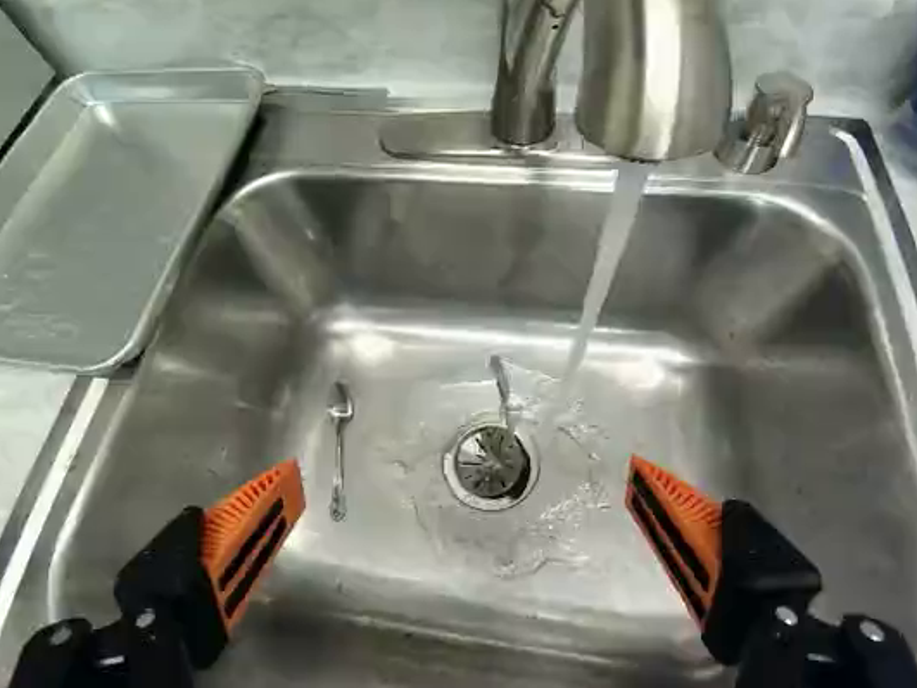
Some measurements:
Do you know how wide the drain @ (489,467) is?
Roughly 10.7 centimeters.
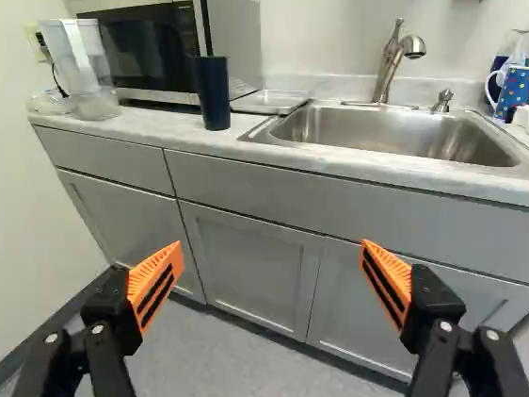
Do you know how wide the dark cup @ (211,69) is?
Roughly 7.7 centimeters.
